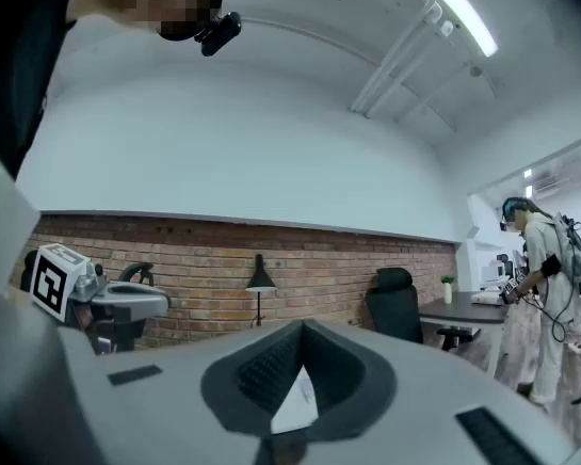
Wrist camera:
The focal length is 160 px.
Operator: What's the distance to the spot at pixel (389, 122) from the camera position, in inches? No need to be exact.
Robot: The depth is 67 in.
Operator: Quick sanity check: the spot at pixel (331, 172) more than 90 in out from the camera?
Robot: no
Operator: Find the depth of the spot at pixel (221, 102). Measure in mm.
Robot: Approximately 1022 mm.
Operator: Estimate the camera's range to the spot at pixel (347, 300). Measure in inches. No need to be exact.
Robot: Estimated at 41 in.
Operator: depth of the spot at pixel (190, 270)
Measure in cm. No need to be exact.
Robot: The spot at pixel (190, 270) sits about 83 cm away.
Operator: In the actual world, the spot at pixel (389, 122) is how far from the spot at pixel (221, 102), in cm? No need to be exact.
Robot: Approximately 202 cm.
